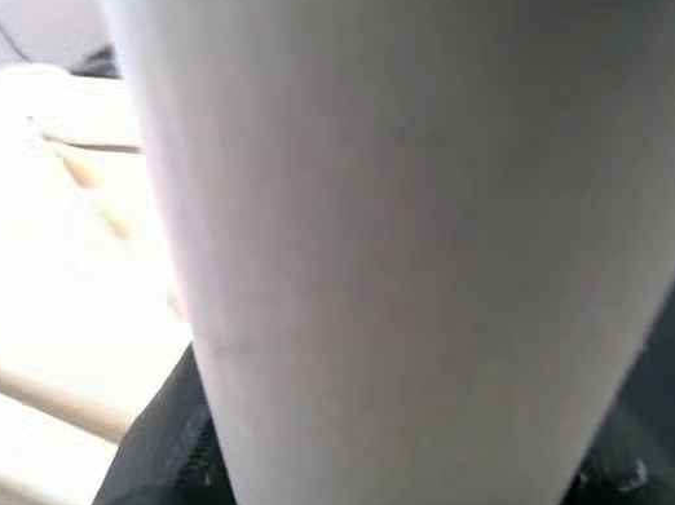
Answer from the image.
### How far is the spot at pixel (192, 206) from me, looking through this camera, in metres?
around 0.047 m

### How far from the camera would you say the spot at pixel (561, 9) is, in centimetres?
around 3.5 cm

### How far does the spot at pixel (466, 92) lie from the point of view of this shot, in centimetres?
around 3.7 cm

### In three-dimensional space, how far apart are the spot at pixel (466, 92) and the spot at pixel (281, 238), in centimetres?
around 1.8 cm

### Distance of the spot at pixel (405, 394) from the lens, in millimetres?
around 51 mm

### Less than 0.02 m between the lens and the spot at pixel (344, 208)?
no

